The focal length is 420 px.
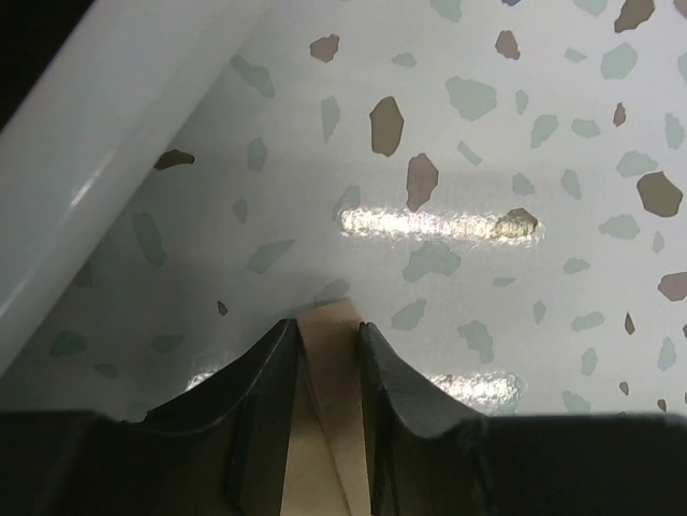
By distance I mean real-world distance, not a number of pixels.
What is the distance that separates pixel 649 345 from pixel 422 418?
0.489 feet

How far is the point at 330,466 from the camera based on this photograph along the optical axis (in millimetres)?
157

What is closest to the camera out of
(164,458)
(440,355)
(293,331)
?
(164,458)

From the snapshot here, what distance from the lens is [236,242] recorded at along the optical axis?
14.7cm

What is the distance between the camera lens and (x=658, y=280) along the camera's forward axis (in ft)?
0.548

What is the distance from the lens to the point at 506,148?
0.155 metres

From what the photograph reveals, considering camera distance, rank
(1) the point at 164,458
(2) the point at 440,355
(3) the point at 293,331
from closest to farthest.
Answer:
(1) the point at 164,458 → (3) the point at 293,331 → (2) the point at 440,355

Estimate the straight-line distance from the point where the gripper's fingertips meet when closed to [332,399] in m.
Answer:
0.026

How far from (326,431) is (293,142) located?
10.5 centimetres

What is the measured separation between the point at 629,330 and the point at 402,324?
95 mm

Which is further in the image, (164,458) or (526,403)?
(526,403)

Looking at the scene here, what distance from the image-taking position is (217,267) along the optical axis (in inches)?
5.80

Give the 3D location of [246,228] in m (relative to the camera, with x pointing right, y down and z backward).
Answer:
(-0.037, -0.012, -0.147)

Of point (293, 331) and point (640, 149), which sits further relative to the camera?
point (640, 149)

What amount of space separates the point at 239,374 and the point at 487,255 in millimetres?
103

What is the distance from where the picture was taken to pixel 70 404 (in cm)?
14.6

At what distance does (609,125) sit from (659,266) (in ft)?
0.197

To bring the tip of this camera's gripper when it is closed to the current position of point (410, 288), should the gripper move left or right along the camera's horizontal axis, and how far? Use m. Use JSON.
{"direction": "right", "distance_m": 0.030}

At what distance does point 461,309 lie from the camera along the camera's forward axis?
0.521ft

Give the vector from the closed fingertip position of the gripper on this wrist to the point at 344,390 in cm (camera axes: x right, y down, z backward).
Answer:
(0.6, 2.2, -0.4)

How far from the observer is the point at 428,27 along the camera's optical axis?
0.148 m

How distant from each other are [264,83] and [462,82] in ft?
0.231

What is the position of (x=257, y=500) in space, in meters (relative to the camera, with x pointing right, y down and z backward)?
(-0.018, 0.047, -0.081)

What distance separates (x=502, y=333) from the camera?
16.2 cm

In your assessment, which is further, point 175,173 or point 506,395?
point 506,395

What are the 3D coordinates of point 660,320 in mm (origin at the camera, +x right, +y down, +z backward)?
(127, 24, -169)

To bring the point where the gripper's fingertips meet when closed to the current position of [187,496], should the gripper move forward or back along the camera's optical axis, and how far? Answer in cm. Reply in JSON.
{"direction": "back", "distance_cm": 9.4}
